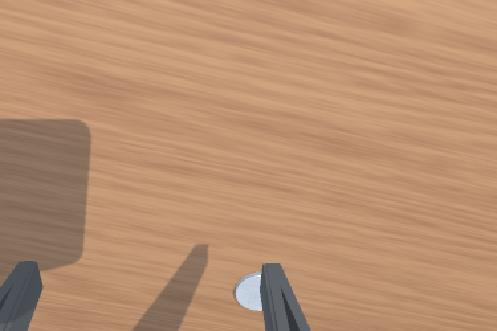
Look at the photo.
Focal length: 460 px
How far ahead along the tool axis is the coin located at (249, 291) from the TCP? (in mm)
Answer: About 34 millimetres, forward only.
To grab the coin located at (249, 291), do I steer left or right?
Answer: Right, no doubt.
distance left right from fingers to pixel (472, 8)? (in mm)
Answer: From here, 75 millimetres right.
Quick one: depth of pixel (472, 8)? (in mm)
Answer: It's 106 millimetres away.
